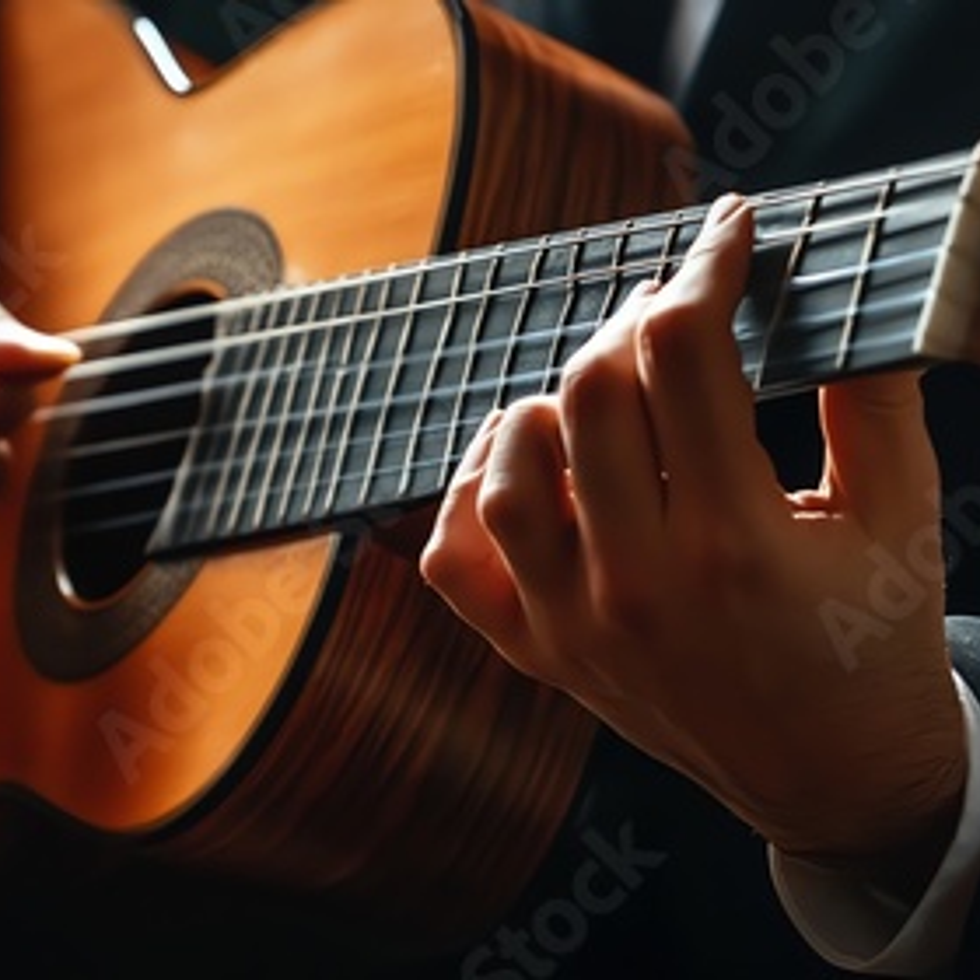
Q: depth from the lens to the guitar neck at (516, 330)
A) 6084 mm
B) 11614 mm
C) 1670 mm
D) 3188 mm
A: C) 1670 mm
